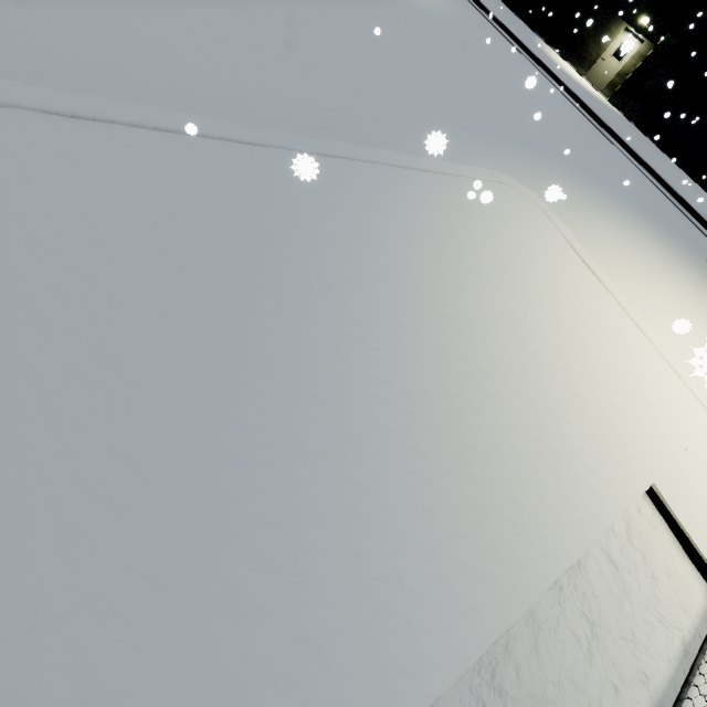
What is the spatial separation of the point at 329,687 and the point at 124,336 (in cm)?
237

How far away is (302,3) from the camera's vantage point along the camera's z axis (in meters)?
7.89

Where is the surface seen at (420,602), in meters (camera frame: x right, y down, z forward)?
(0.42, 1.58, 2.24)

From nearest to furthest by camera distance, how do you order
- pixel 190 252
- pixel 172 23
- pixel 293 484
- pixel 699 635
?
pixel 293 484 < pixel 190 252 < pixel 699 635 < pixel 172 23

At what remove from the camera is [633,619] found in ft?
9.85

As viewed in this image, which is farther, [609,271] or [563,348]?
[609,271]

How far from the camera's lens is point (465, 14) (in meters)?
16.2

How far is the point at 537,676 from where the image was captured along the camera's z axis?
7.97ft

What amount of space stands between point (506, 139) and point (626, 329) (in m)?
6.11

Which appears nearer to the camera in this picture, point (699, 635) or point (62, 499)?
point (62, 499)

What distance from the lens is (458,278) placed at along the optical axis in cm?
430

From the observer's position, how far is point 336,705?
1.82 meters

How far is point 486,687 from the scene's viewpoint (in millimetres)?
2273

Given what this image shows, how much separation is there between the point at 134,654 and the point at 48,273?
7.47 ft

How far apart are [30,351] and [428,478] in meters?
2.72

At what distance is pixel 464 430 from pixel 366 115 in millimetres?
5853

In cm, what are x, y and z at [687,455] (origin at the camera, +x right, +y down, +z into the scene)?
(414, 126, 438)

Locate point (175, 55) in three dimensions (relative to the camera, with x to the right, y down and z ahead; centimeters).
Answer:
(-239, -399, 474)

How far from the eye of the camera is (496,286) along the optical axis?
4.58 metres

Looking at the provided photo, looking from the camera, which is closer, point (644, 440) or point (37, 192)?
point (37, 192)

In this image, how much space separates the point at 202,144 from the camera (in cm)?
362

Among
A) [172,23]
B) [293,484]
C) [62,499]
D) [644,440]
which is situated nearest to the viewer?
[62,499]

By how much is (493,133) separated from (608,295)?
5.39 metres
